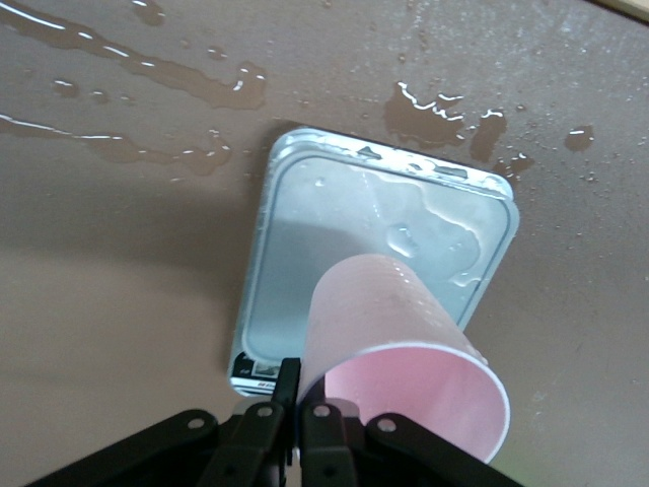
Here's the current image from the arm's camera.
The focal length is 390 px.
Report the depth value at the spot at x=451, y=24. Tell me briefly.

I'd estimate 0.206 m.

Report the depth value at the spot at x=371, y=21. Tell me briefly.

I'd estimate 0.202 m.

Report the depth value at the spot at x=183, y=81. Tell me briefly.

I'd estimate 0.208 m.

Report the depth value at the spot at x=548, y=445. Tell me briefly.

I'd estimate 0.396 m.

